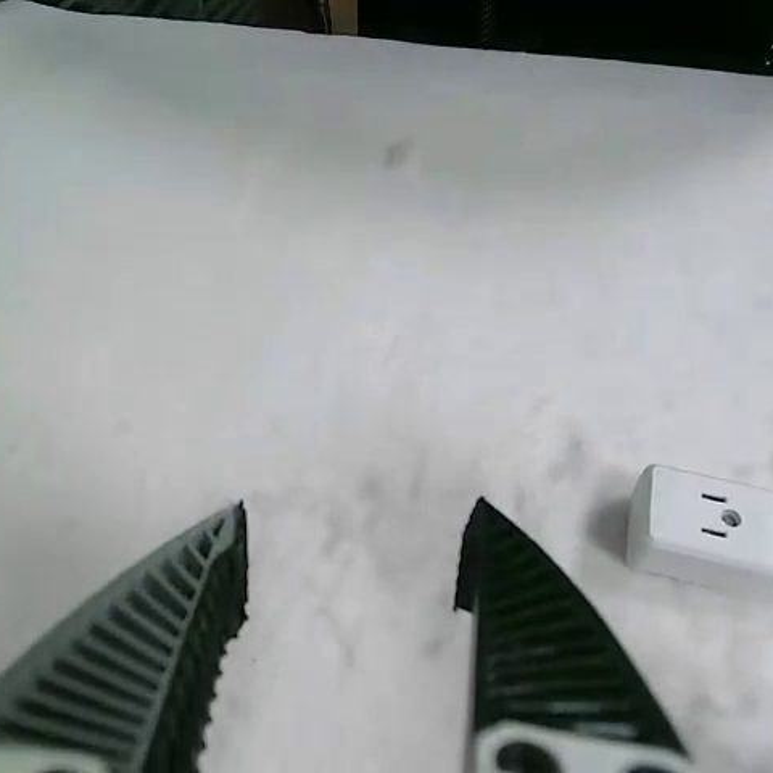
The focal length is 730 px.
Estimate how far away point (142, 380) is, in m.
0.302
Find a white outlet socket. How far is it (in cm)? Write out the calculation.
Location: (715, 522)
Endpoints: (708, 585), (729, 482)
Apparent size = √((729 - 708)² + (585 - 482)²) = 105 px
Physical size ≈ 3.2 cm
Distance = focal length · physical size / apparent size = 730 · 3.2 / 105 = 22.2 cm
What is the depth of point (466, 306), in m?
0.311
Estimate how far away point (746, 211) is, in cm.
33.0
